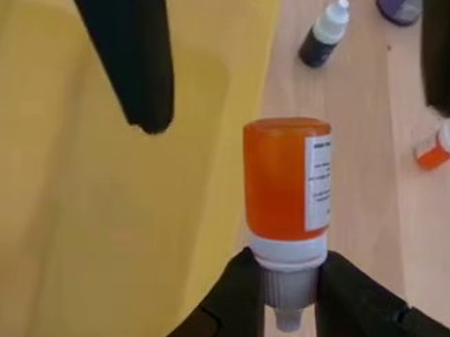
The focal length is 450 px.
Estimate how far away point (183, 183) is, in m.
0.234
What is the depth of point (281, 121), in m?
0.097
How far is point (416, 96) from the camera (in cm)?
29.6
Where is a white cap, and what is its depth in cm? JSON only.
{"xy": [329, 29], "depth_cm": 25.4}
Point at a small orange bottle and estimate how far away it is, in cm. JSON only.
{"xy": [286, 142], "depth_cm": 9.0}
